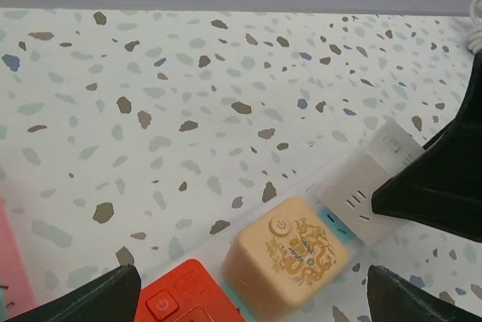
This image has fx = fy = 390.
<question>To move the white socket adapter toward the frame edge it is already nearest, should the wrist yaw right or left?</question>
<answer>left</answer>
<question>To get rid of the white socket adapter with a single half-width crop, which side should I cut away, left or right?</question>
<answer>right</answer>
